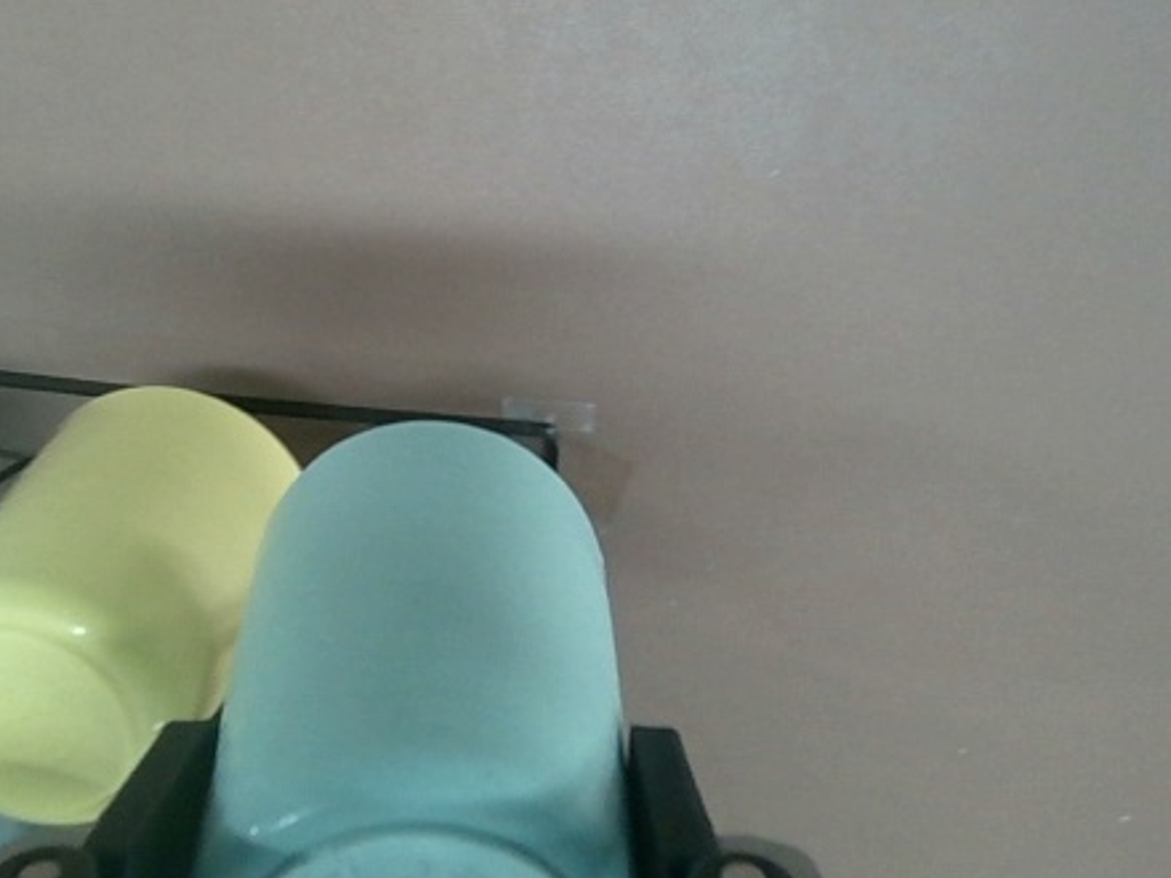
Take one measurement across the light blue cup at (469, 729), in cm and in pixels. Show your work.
True size ≈ 5.6 cm
Opposite edges: (222, 729), (621, 729)
Apparent size = 621 - 222 = 399 px
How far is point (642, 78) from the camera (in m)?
0.315
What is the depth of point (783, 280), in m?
0.330
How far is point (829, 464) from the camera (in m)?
0.345
